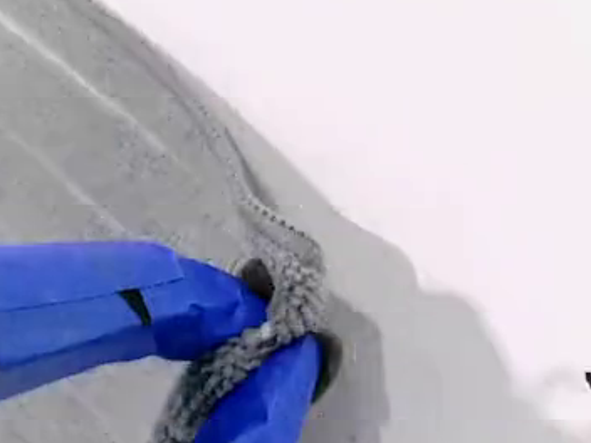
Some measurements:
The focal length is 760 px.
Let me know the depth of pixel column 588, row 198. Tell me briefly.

Pixel column 588, row 198 is at a depth of 13.7 cm.

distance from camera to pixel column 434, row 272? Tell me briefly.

From the viewpoint of this photo, pixel column 434, row 272 is 15.5 cm away.

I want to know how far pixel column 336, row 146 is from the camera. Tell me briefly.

The camera is separated from pixel column 336, row 146 by 16.5 cm.

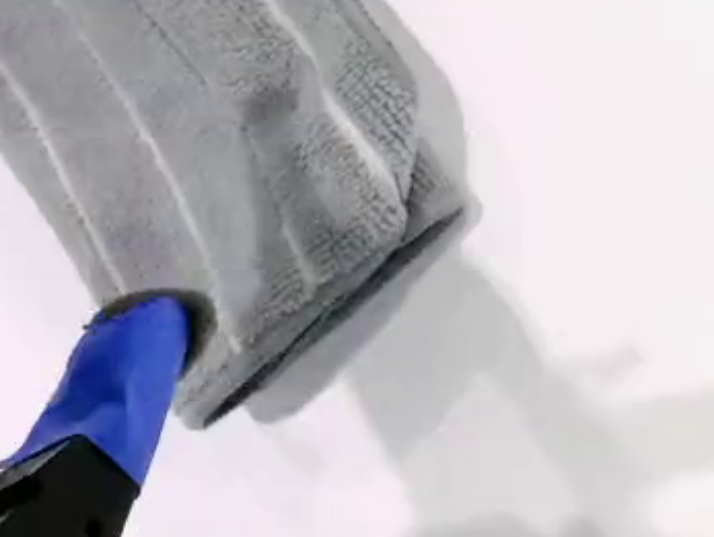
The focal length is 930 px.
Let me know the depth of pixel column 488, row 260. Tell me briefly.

Pixel column 488, row 260 is at a depth of 22.1 cm.

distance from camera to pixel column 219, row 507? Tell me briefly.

From the viewpoint of this photo, pixel column 219, row 507 is 27.9 cm away.

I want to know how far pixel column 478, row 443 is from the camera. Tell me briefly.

The camera is separated from pixel column 478, row 443 by 23.6 cm.

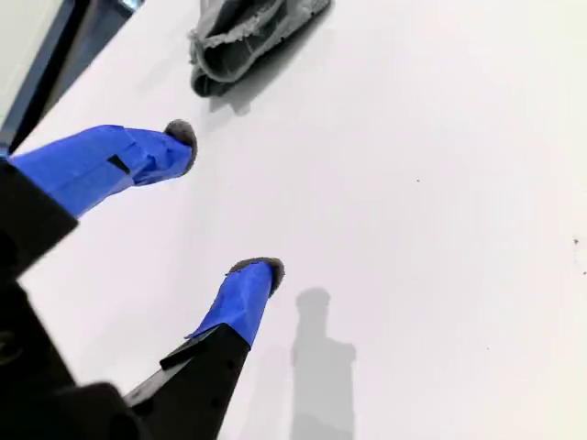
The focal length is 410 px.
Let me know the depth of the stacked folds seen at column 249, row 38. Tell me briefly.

The stacked folds seen at column 249, row 38 is at a depth of 24.9 cm.

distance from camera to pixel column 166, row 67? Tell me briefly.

From the viewpoint of this photo, pixel column 166, row 67 is 38.6 cm away.

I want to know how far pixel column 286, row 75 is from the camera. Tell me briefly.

The camera is separated from pixel column 286, row 75 by 25.4 cm.

